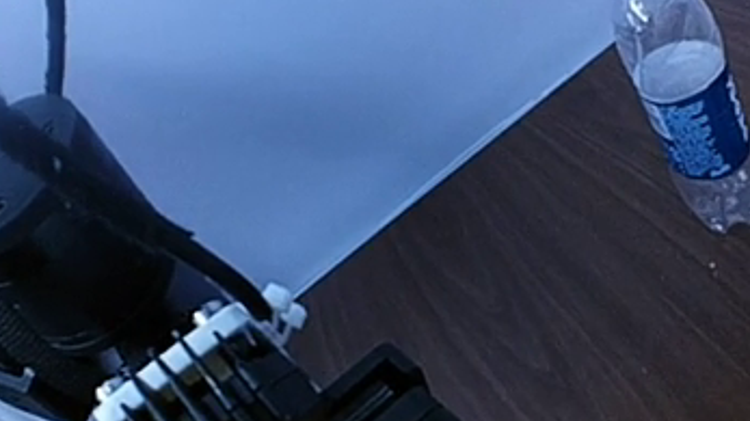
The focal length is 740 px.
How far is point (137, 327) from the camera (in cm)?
20.0
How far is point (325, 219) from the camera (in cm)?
74.0
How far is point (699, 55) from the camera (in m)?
0.400
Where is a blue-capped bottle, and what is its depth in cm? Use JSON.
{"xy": [671, 50], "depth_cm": 39.6}
